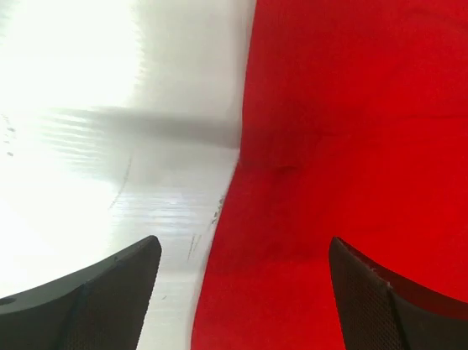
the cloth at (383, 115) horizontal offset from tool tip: Right 0.078m
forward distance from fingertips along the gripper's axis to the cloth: 0.077m
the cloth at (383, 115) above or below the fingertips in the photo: Above
